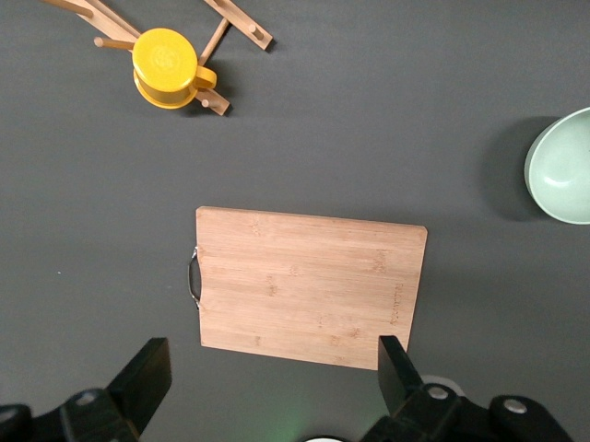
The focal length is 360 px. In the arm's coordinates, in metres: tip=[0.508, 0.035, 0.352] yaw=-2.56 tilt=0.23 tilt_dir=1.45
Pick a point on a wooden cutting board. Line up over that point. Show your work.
Wooden cutting board: at (300, 287)
Spot straight below the gripper: (328, 203)
Offset right in the image ≈ -0.041 m
Offset up in the image ≈ -0.128 m
Image right, in the arm's axes = (cos(yaw), sin(yaw)) = (cos(-2.56), sin(-2.56)) = (-0.836, -0.549)
Image up, in the arm's axes = (-sin(yaw), cos(yaw)) = (0.549, -0.836)
Move = offset right · image right + offset up · image up = -0.041 · (-0.836, -0.549) + (-0.128) · (0.549, -0.836) = (-0.036, 0.130) m
Goal = tip + move = (0.508, 0.035) + (-0.036, 0.130) = (0.472, 0.165) m
Distance to move = √((-0.036)² + 0.130²) = 0.135 m
Already lined up (within 0.02 m)? 0.135 ≥ 0.02, so no
